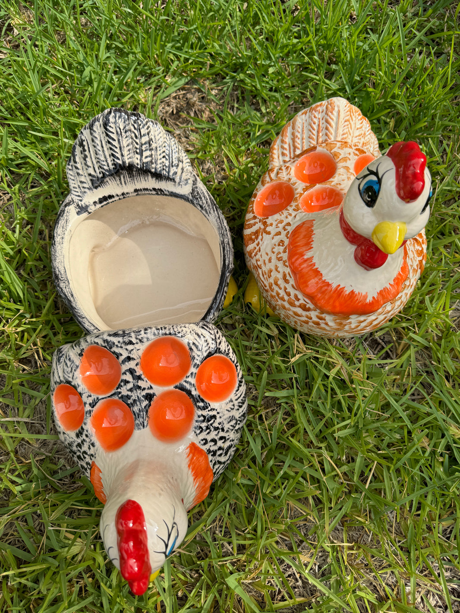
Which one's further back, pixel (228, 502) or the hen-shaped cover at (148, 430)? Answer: pixel (228, 502)
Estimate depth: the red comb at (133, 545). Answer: approximately 43.5cm
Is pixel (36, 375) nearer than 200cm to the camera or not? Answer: yep
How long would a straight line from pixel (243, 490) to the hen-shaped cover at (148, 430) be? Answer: approximately 19.5cm
